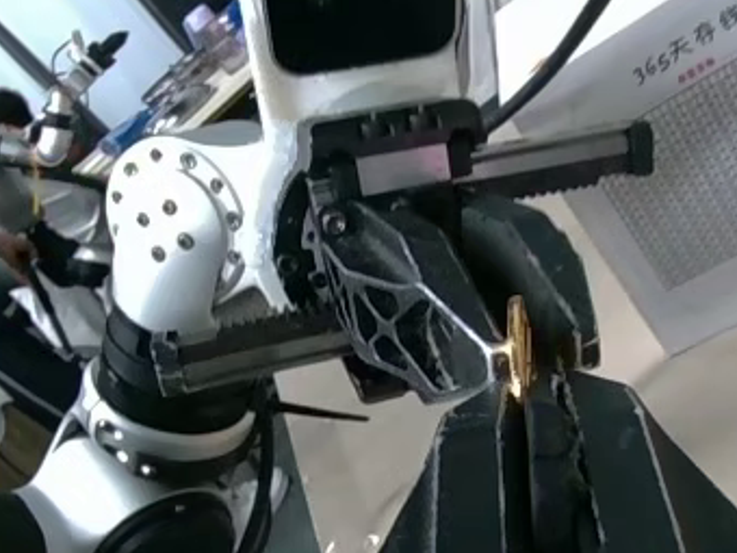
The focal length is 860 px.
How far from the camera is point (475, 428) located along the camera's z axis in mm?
79

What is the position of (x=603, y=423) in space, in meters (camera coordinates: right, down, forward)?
(0.021, 0.013, 0.076)

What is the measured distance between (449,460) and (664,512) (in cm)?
1.9

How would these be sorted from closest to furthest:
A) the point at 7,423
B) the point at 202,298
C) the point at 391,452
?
the point at 202,298, the point at 391,452, the point at 7,423

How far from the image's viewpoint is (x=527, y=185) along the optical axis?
19.6 cm

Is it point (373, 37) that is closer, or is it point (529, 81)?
point (373, 37)

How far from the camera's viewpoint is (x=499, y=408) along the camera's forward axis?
0.272 feet

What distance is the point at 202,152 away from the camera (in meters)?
0.28

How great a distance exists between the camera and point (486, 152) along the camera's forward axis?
19.3 cm

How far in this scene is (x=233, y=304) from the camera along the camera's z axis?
308 mm

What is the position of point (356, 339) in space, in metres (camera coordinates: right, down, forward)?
(-0.002, 0.013, 0.176)

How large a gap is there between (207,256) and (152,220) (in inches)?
0.83

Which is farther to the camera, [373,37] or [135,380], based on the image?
[135,380]

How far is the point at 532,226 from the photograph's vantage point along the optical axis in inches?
6.46

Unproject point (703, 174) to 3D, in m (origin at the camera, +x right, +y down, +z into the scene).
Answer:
(0.133, -0.040, 0.333)

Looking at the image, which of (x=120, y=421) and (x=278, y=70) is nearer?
(x=278, y=70)

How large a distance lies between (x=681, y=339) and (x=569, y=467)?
0.32 metres

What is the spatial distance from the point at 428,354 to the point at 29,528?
23.8cm

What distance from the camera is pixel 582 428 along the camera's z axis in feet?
0.25

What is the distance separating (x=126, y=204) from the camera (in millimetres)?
294

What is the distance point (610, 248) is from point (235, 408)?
0.17 m

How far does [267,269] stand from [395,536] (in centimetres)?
13.9

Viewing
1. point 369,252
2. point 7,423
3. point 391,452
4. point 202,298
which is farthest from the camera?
point 7,423
